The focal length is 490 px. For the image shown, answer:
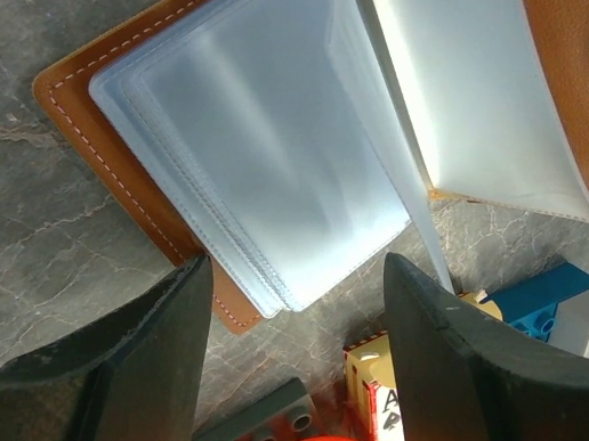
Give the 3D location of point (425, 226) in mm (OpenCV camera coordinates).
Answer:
(49, 2, 183)

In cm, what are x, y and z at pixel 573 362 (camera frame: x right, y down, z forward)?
(4.0, 2.0, 7.0)

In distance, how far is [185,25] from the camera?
0.371ft

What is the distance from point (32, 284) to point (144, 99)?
0.204ft

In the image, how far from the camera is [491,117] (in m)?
0.13

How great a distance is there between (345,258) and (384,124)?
0.141ft

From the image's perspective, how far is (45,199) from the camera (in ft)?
0.41

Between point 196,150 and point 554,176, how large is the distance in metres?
0.10

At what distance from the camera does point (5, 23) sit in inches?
4.12

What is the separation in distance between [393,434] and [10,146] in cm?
18.5

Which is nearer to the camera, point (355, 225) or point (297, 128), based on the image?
point (297, 128)

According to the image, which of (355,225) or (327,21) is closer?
(327,21)

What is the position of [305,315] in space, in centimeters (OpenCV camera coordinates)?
(0.4, 3.6, 18.8)

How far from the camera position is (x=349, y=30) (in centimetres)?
12.9

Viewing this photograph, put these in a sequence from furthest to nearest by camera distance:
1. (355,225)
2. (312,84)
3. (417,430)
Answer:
(355,225), (312,84), (417,430)

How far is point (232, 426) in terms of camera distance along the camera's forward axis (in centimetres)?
19.2

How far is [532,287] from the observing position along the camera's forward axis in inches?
9.42

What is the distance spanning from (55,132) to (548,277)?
8.99 inches

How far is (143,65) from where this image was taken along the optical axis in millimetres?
110

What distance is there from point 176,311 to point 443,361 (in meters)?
0.06

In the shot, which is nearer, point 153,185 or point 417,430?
point 417,430

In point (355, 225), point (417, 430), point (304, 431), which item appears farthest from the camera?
point (304, 431)

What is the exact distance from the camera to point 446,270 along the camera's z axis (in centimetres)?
21.0
